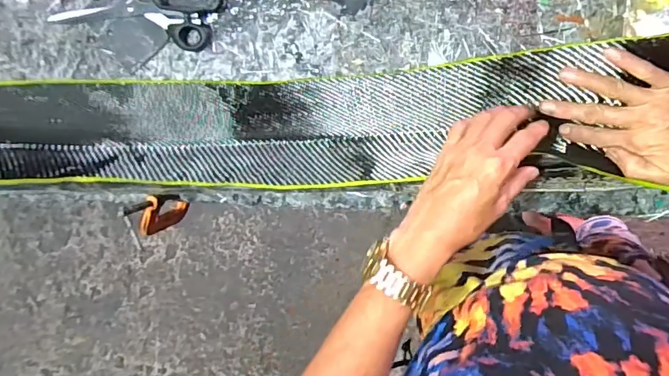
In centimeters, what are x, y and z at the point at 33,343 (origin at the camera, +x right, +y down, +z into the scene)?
(-96.5, 50.1, 185.5)

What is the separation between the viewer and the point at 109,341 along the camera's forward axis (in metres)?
1.792

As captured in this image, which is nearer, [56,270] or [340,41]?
[340,41]

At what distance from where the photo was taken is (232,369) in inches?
65.95

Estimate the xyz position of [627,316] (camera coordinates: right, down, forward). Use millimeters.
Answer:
(207, 91, 311)

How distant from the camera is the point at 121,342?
70.23 inches

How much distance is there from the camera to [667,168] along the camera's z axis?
0.360 m

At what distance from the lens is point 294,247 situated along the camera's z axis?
1.515 meters

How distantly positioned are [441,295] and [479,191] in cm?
21.0

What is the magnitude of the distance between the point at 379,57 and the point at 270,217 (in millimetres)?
1010

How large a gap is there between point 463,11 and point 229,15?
0.295 metres

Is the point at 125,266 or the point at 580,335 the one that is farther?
the point at 125,266

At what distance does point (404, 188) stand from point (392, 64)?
0.159 m

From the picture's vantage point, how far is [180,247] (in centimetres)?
163.2

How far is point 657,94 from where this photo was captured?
358 mm

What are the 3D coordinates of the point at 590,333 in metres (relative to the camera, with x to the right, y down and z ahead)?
(0.177, 0.100, 0.309)

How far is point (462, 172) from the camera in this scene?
1.277 feet

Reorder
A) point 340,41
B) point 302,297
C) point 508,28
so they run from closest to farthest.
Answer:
point 508,28
point 340,41
point 302,297

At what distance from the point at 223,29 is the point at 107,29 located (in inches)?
6.32

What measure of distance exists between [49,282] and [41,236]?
168 millimetres

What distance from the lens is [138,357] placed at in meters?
1.787

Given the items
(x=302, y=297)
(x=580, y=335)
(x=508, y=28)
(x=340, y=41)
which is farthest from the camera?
(x=302, y=297)
